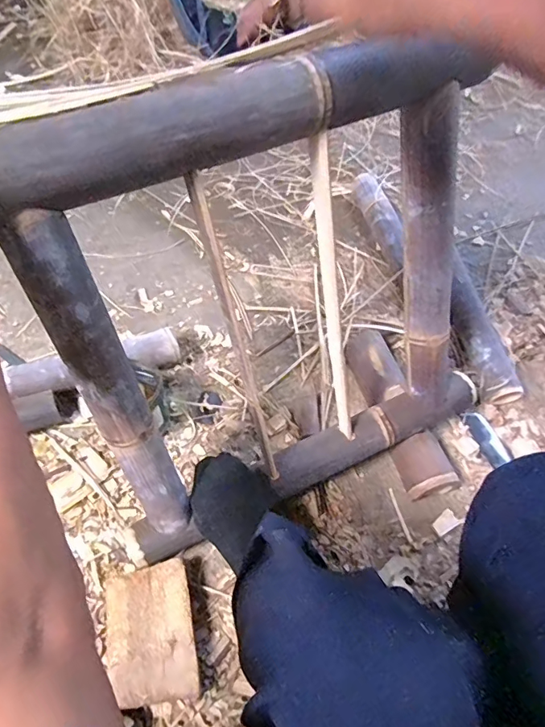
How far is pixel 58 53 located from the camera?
1311 mm

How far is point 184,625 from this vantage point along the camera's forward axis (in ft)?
1.915

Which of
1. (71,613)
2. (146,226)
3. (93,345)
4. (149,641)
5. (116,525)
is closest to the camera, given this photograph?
(71,613)

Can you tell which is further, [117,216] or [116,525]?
[117,216]

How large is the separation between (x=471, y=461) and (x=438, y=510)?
0.110m

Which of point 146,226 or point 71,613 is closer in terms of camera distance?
point 71,613

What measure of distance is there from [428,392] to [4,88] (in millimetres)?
1365

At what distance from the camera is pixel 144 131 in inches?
14.88

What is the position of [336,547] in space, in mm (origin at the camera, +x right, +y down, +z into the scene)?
(98, 287, 693)

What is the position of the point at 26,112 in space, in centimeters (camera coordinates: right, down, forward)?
(-63.7, -64.5, 119.4)

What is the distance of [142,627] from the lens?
1.889ft

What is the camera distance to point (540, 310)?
3.176 ft

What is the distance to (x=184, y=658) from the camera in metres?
0.559

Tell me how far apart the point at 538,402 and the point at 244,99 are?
0.753 meters

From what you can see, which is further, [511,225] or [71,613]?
[511,225]

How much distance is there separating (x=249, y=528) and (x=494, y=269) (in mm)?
781

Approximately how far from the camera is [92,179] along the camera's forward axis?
1.223 feet

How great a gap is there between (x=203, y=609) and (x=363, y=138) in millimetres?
1109

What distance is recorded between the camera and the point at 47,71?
1.309 m

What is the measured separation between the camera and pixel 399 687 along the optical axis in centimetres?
32.8

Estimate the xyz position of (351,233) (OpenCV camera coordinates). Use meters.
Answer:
(0.181, -0.298, 1.097)

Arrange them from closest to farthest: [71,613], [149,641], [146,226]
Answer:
[71,613] < [149,641] < [146,226]

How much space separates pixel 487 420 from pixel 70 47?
56.58 inches
